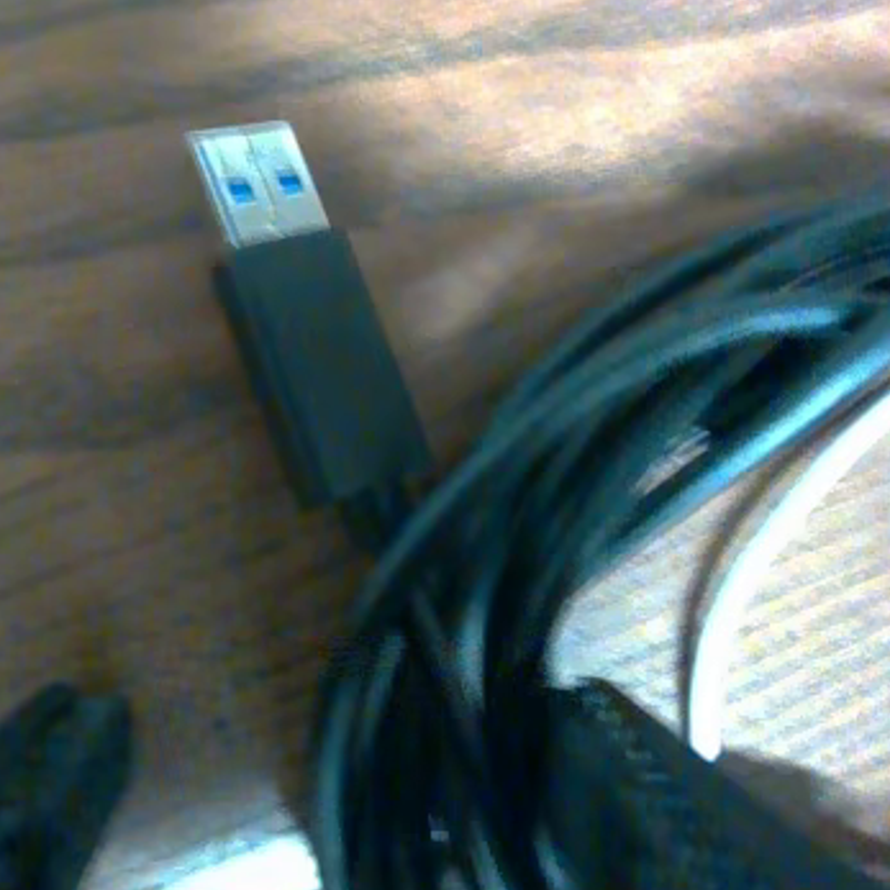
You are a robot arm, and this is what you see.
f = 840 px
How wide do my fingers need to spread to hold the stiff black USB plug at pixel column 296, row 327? 0.6 in
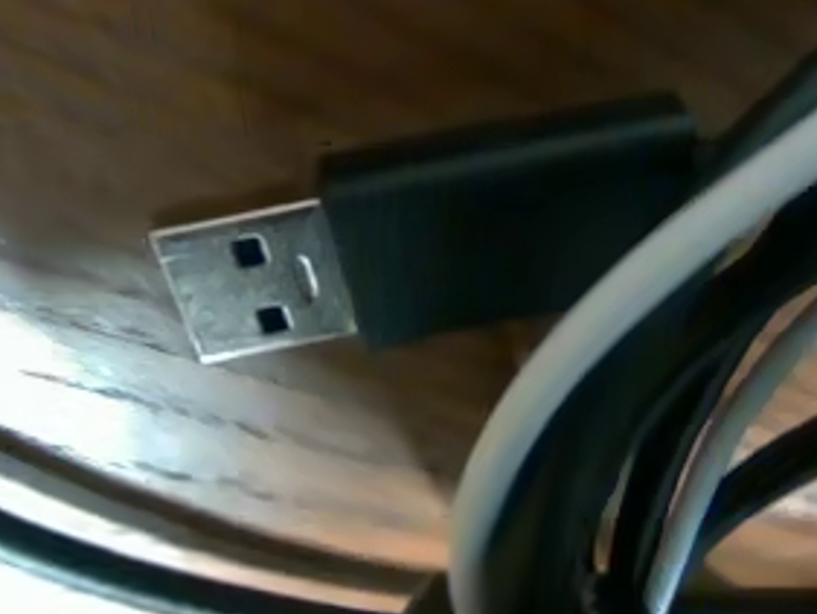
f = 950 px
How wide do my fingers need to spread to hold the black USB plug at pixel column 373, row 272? 0.7 in
